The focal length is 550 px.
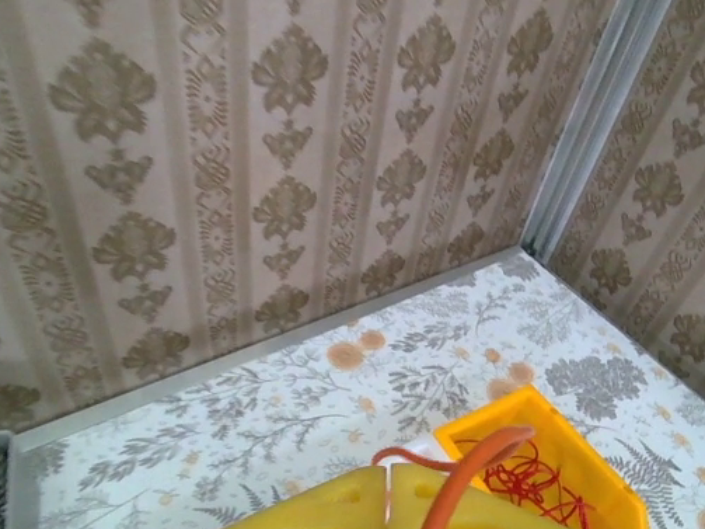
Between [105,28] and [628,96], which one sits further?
[628,96]

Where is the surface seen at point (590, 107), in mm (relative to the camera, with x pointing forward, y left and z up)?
(689, -303, 199)

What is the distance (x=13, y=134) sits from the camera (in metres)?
0.367

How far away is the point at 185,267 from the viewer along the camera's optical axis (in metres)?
0.512

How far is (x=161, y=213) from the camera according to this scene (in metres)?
0.464

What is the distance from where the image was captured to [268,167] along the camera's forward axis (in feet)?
1.623

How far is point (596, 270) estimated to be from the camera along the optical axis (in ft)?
2.541

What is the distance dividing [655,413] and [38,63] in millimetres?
660

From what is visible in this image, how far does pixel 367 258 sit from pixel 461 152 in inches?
6.49

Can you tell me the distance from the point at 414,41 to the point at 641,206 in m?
0.390

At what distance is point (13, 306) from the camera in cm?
43.9

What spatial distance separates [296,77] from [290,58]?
0.058 feet

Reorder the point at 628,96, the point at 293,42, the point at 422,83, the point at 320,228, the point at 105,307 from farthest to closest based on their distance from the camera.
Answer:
1. the point at 628,96
2. the point at 320,228
3. the point at 422,83
4. the point at 105,307
5. the point at 293,42

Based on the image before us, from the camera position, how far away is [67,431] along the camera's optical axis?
50.9 centimetres

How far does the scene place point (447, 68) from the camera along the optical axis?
539 millimetres

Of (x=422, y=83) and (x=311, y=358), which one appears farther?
(x=311, y=358)

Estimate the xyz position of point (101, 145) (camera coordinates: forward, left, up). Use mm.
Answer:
(403, 180, 85)
